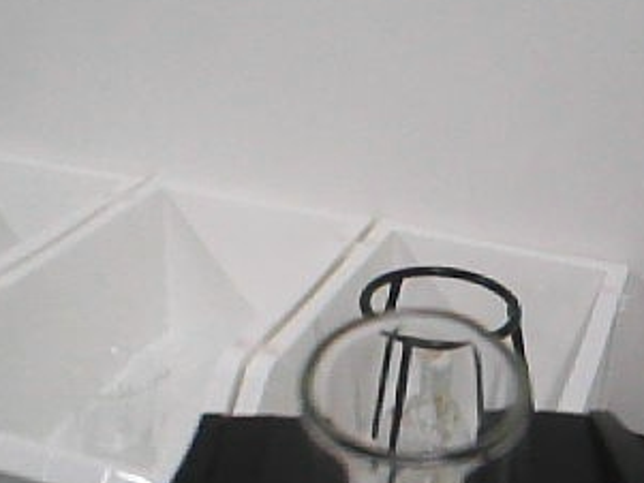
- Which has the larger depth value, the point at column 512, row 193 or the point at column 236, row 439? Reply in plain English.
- My answer is the point at column 512, row 193.
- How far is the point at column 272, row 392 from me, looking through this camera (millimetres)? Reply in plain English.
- The camera is 518 mm from the point at column 272, row 392.
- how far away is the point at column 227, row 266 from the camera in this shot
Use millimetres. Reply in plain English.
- Roughly 708 mm from the viewpoint.
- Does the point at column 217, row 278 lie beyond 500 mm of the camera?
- yes
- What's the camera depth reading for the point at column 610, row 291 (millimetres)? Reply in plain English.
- 588 mm, roughly.
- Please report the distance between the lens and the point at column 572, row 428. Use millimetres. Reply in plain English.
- The depth is 108 mm.
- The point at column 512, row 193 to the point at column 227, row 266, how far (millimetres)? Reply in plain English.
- About 198 mm, straight-line.
